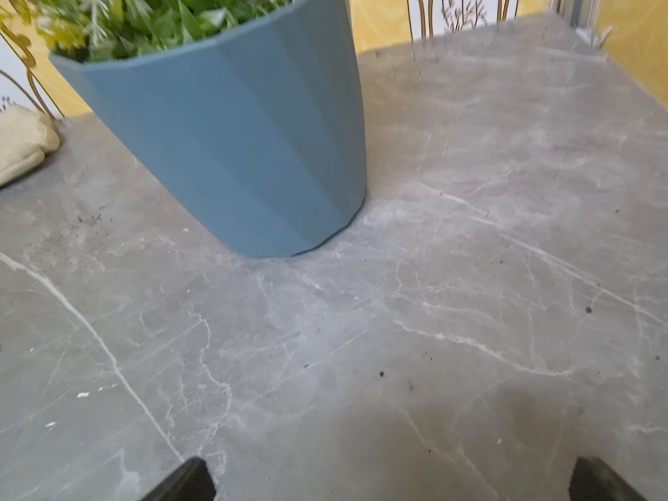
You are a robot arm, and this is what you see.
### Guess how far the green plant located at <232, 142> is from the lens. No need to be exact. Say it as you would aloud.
Seven inches

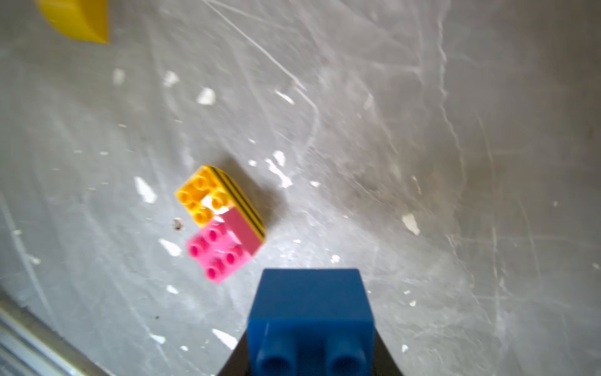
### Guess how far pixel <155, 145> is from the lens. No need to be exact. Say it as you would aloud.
Seven inches

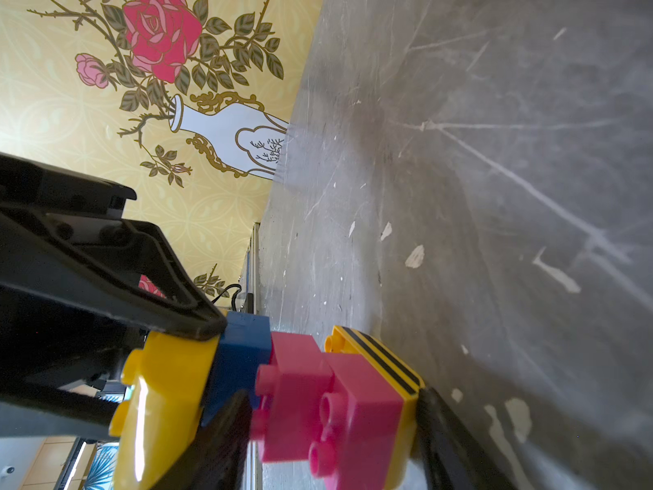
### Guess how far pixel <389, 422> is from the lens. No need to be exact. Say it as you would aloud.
Three inches

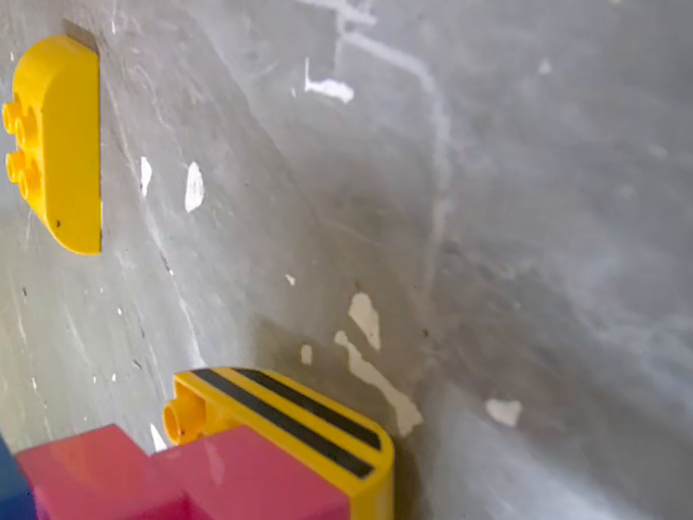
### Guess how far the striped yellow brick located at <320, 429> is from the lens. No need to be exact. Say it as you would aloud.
Five inches

